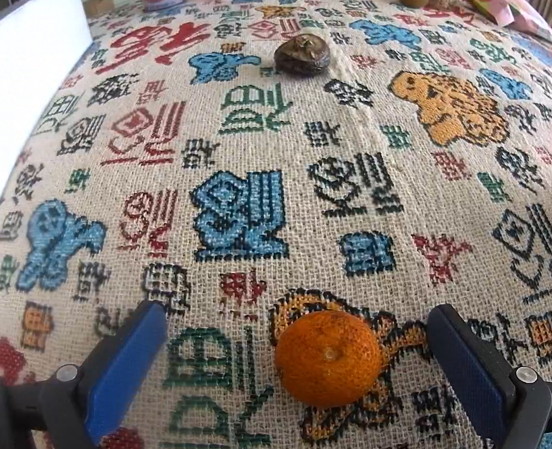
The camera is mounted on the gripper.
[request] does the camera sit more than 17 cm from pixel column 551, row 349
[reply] No
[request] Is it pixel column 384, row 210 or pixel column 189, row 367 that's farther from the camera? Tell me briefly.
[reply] It's pixel column 384, row 210.
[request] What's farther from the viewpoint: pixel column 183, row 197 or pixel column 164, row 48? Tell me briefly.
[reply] Pixel column 164, row 48 is further.
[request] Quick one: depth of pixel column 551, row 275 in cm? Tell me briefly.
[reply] I'd say 11.2 cm.
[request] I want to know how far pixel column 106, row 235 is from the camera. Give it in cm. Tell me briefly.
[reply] 13.9 cm from the camera.
